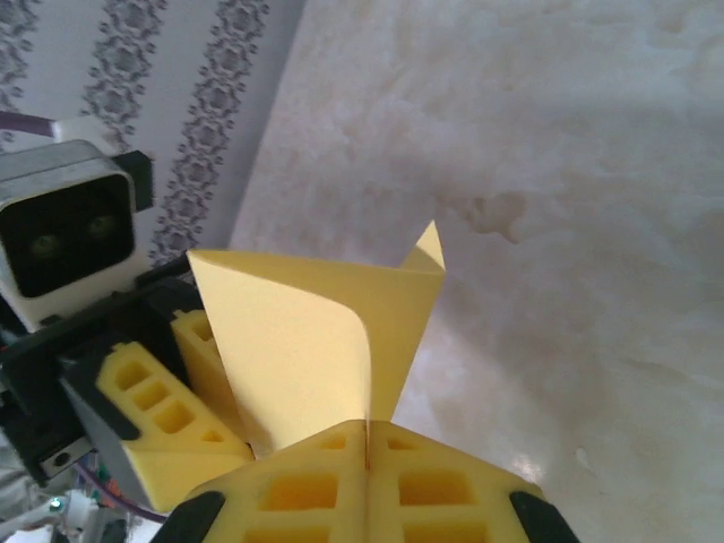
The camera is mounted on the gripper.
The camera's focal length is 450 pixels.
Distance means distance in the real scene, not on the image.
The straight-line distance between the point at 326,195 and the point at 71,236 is 11.9 in.
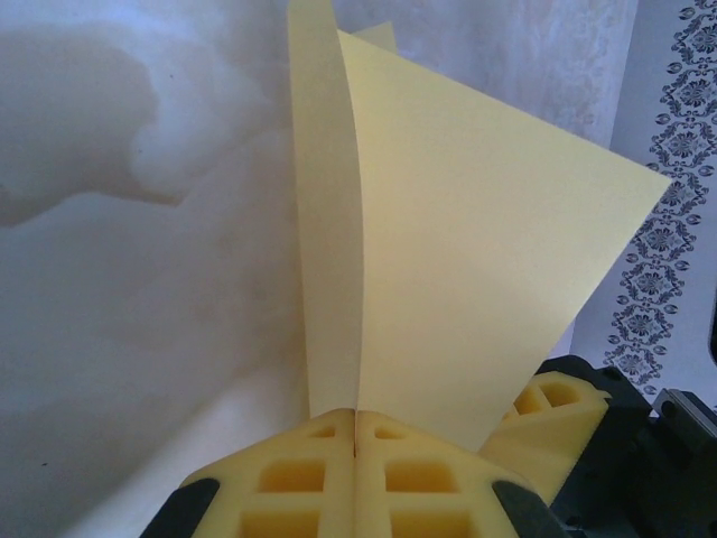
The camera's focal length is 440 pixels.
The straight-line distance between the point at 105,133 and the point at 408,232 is 2.8 in.
